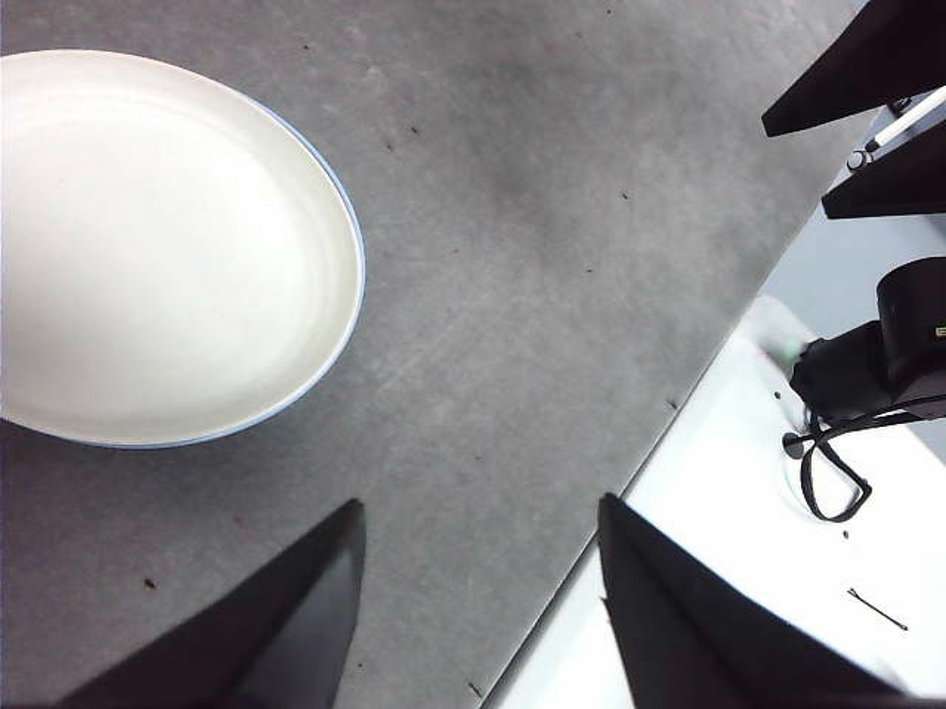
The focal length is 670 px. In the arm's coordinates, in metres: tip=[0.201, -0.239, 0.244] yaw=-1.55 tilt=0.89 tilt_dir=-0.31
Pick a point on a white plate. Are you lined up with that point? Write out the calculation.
White plate: at (155, 244)
Spot straight below the gripper: (304, 626)
Gap right in the picture ≈ -0.094 m
Gap up in the picture ≈ 0.164 m
Picture right, in the arm's axes = (cos(yaw), sin(yaw)) = (cos(-1.55), sin(-1.55)) = (0.021, -1.000)
Picture up, in the arm's axes = (-sin(yaw), cos(yaw)) = (1.000, 0.021)
Move = gap right · picture right + gap up · picture up = -0.094 · (0.021, -1.000) + 0.164 · (1.000, 0.021) = (0.162, 0.097) m
Goal = tip + move = (0.201, -0.239) + (0.162, 0.097) = (0.363, -0.142) m
Distance to move = √(0.162² + 0.097²) = 0.189 m
Lined up (within 0.02 m)? 0.189 ≥ 0.02, so no
